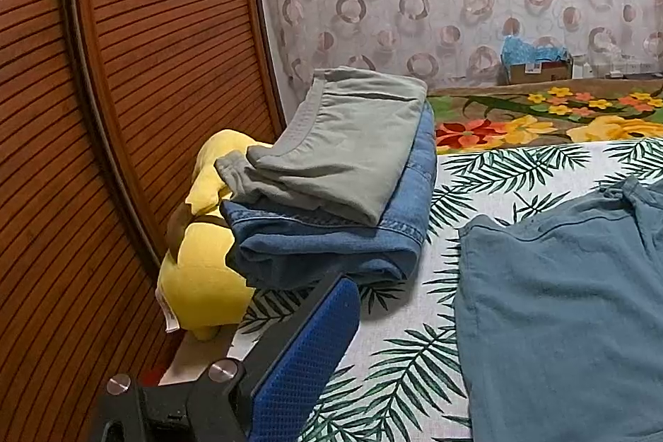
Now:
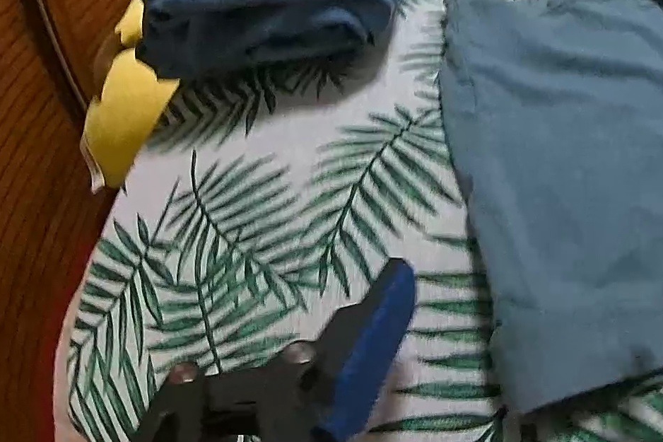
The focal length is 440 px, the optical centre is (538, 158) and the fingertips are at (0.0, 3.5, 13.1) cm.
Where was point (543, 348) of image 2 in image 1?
out of view
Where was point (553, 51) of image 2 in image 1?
[536, 280]
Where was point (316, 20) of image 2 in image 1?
[364, 266]
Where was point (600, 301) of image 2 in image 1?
out of view
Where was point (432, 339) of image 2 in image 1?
out of view
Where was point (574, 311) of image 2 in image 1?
out of view
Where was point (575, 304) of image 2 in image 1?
out of view
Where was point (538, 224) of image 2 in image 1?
[511, 412]
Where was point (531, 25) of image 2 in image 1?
[522, 255]
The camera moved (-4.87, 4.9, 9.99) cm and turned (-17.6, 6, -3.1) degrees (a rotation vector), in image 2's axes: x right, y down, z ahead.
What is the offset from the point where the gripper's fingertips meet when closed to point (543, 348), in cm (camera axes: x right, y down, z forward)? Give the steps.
Same point in image 1: out of view, so can't triangulate
Depth ~ 12.5 cm
Right of the camera ~ 0.1 cm
Down from the camera ~ 5.8 cm
From the fingertips = (right, down, depth) - fingertips = (0.1, 5.8, 12.5) - (0.0, 3.5, 13.1) = (0.1, 2.3, -0.6) cm
Between the fingers? no
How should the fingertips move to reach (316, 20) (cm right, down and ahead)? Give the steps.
Same point in image 1: (364, 266)
Lens distortion: too large to triangulate
Depth ~ 19.5 cm
Right of the camera ~ -11.3 cm
Down from the camera ~ -7.0 cm
From the fingertips = (right, down, depth) - fingertips = (-11.3, -7.0, 19.5) - (0.0, 3.5, 13.1) = (-11.3, -10.5, 6.4) cm
Between the fingers? no
